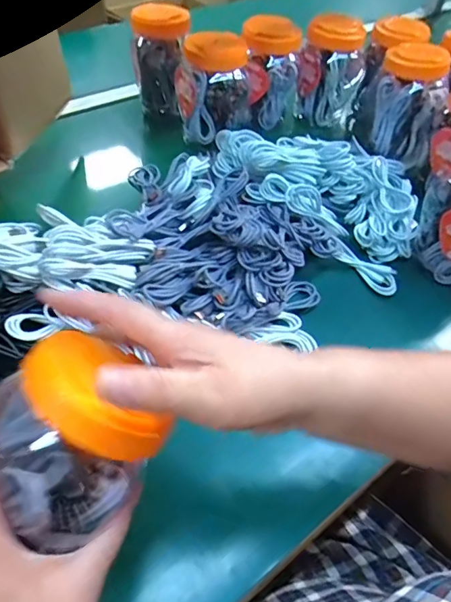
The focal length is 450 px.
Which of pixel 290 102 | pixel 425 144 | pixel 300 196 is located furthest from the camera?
pixel 290 102

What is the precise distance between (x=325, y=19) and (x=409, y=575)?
2.536 feet

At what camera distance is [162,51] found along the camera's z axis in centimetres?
73.4

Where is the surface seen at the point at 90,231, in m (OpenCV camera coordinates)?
(-0.147, -0.075, 0.483)

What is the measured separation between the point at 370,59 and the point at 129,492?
2.682 ft

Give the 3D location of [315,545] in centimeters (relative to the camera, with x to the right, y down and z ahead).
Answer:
(9.4, 25.5, 46.5)

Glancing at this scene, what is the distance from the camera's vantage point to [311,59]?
743mm

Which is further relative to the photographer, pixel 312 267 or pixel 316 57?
pixel 316 57

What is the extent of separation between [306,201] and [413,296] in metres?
0.191

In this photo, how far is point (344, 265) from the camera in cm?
58.7

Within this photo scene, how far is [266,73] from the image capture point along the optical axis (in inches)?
28.47

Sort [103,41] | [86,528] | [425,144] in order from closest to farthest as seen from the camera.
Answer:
[86,528] → [425,144] → [103,41]

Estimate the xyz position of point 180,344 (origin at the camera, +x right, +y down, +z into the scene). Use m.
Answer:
(-0.025, 0.024, 0.244)

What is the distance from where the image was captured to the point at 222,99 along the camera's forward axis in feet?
2.268

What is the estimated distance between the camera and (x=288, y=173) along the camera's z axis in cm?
63.0

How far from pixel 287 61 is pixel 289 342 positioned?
0.497m

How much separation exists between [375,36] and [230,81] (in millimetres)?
293

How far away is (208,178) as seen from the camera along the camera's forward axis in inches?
25.06

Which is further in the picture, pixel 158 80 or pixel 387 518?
pixel 158 80

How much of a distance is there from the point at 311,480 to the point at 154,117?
670 mm

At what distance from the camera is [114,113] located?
32.02 inches

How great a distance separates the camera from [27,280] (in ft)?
1.504

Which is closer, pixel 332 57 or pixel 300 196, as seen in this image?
pixel 300 196
